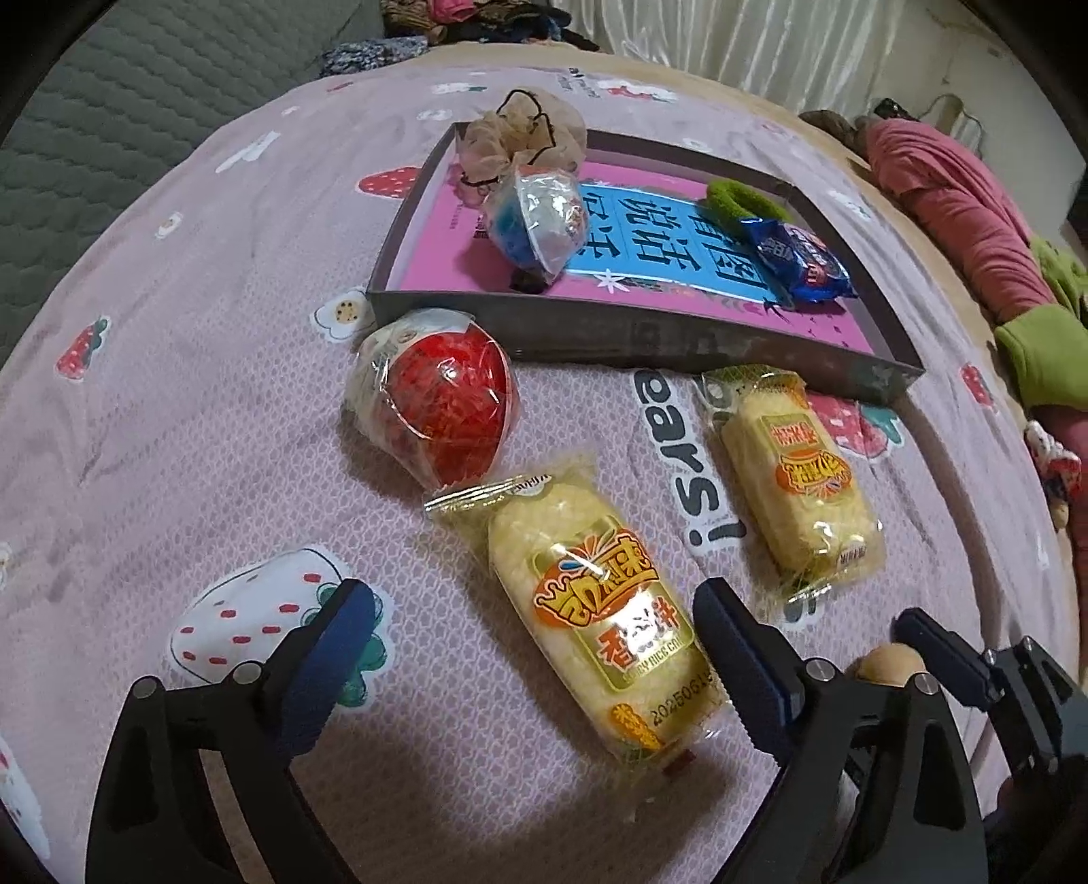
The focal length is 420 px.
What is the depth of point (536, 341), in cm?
16.6
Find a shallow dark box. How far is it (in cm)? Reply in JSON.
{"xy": [613, 334], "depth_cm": 16.3}
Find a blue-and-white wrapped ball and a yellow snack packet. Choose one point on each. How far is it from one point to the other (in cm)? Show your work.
Blue-and-white wrapped ball: at (538, 225), depth ≈ 15.9 cm
Yellow snack packet: at (599, 613), depth ≈ 9.7 cm
Offset in the image plane ≈ 13.9 cm
Depth offset = 15.9 − 9.7 = 6.2 cm
Straight-line distance = √(offset in the image plane² + depth offset²) = √(13.9² + 6.2²) = 15.2 cm
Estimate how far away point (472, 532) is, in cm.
12.6
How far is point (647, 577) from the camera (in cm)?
10.2
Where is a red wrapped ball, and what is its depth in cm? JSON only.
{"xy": [443, 402], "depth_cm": 11.2}
